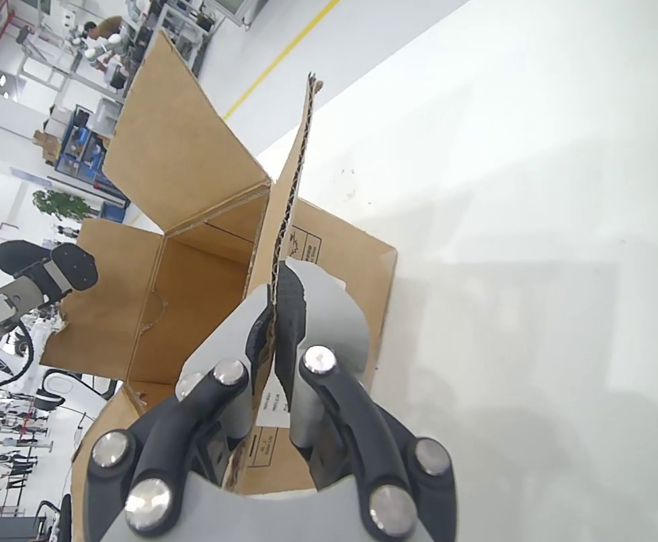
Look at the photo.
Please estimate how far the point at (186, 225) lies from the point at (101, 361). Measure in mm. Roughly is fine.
223
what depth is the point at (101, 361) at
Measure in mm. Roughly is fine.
388
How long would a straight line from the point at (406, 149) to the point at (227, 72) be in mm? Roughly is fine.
3870
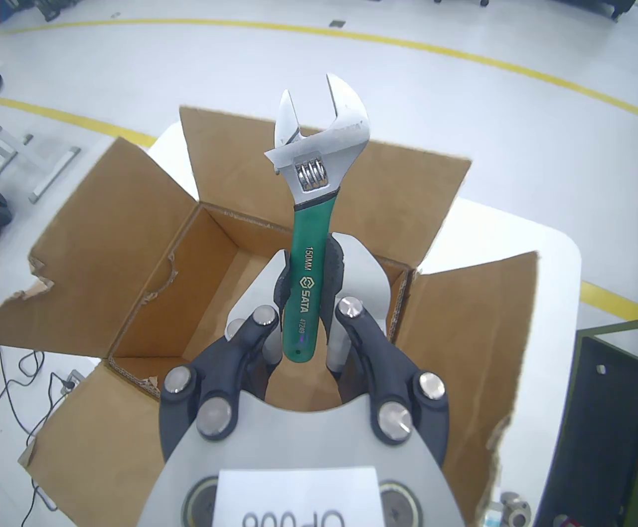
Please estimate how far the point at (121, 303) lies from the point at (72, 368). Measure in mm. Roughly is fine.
1209
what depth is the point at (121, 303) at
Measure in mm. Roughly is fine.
267
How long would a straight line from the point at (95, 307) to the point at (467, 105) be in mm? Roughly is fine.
1922
